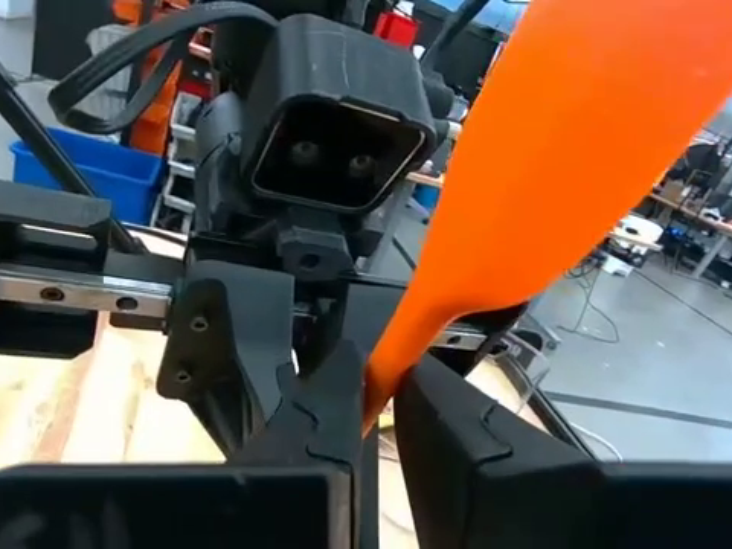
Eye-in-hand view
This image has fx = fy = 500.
What distance is the point at (x=391, y=362) from the camera at?
92 millimetres.
From the camera, how far is the point at (x=49, y=421)?
367 millimetres.
how far the point at (x=49, y=421) from the point at (x=583, y=389)
2959 millimetres.
Is the point at (x=465, y=418) or is the point at (x=285, y=90) the farther one from the camera?
The point at (x=285, y=90).
Depth reading at the point at (x=372, y=90)?
143 millimetres.
